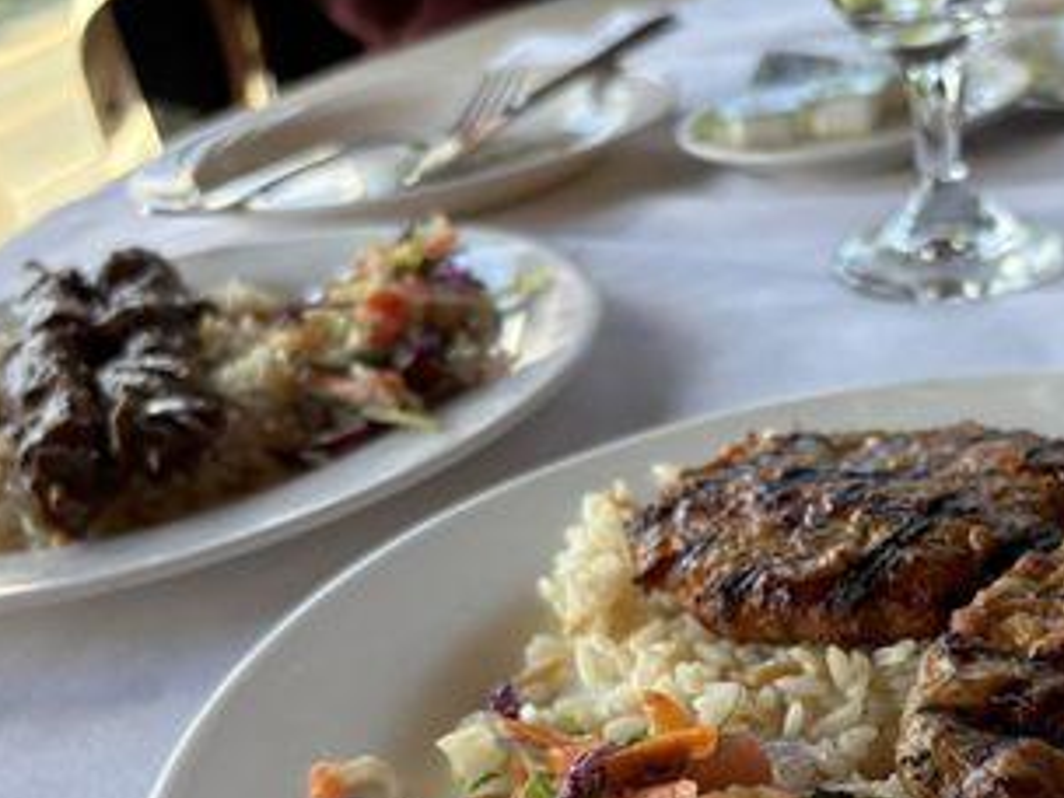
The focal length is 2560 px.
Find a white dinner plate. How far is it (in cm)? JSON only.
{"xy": [390, 127], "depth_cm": 89.8}
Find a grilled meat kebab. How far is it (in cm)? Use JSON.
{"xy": [106, 386], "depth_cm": 65.9}
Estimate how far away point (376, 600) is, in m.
0.563
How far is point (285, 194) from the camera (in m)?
0.860
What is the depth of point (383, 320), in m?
0.696
